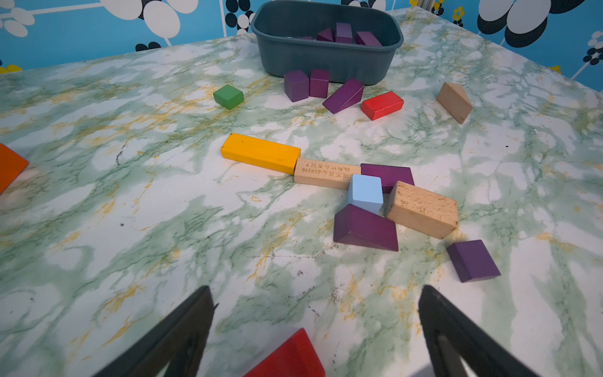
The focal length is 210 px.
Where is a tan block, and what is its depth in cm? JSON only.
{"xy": [417, 208], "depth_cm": 20.2}
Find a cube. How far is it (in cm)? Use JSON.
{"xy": [365, 194], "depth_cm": 20.7}
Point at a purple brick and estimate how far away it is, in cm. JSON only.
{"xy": [361, 228], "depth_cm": 19.7}
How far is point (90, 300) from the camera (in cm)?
16.9
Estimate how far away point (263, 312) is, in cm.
17.2
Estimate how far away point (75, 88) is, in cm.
31.7
